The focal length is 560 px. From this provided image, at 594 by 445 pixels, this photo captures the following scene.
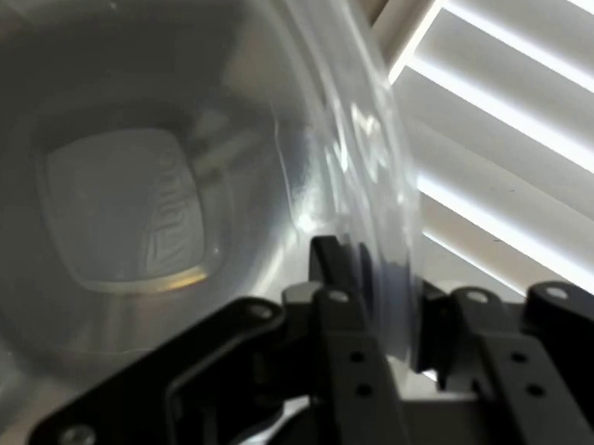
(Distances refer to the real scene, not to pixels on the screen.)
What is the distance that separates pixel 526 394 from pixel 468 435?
0.011m

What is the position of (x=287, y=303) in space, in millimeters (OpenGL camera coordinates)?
(-2, -20, -134)

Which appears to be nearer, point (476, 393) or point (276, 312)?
point (476, 393)

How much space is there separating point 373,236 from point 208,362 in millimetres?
73

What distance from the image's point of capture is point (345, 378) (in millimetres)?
93

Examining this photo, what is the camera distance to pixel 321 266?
0.500 feet

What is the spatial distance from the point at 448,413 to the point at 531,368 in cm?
1.7

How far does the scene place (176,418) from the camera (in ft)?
0.304

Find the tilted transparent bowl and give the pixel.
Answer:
[116, 200]

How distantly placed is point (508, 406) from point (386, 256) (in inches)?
2.74

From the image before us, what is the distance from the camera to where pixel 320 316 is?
120 mm

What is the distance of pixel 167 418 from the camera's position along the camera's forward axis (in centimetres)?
8.8

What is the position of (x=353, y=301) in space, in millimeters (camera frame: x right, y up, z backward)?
(12, -18, -127)

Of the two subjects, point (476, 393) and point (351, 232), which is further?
point (351, 232)

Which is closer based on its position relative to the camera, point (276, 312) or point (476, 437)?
point (476, 437)

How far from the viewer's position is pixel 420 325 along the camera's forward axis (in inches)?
4.73

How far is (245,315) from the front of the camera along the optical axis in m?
0.117

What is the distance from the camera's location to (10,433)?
20.9cm
